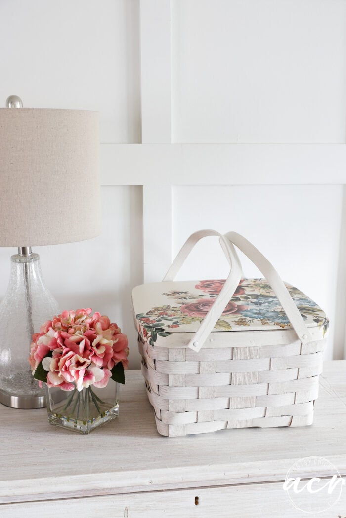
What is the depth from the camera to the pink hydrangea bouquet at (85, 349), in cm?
76.6
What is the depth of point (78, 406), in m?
0.813
